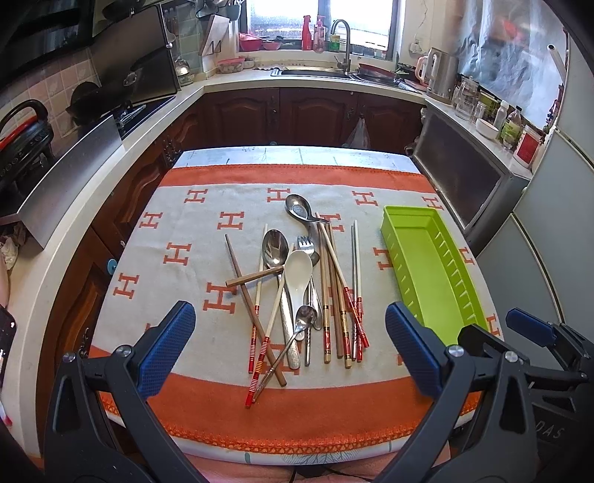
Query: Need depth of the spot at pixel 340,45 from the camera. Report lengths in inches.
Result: 42.7
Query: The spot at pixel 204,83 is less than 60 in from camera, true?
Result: yes
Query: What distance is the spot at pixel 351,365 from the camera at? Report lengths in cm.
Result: 24.1
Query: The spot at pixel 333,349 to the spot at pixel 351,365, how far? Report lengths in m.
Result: 0.032
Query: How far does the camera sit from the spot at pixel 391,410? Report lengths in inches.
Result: 7.7
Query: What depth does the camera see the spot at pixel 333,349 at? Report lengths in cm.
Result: 25.7
